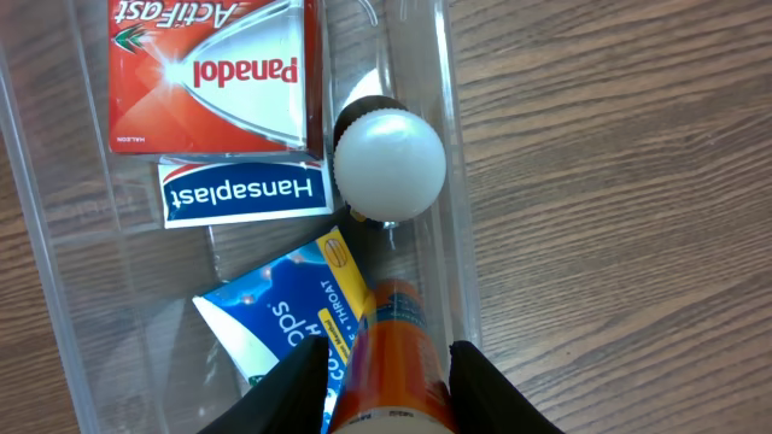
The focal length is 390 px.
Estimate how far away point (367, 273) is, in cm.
22.1
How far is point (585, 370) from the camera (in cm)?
23.6
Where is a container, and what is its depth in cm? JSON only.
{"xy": [153, 381], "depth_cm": 23.1}
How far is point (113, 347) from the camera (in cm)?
22.8
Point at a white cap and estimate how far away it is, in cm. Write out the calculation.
Location: (390, 151)
Edge pixels: (390, 109), (390, 221)
Size in pixels = 221 − 109 = 112 px
Physical size ≈ 2.9 cm
Distance = focal length × physical size ÷ size in pixels = 390 × 2.9 ÷ 112 = 10.1 cm
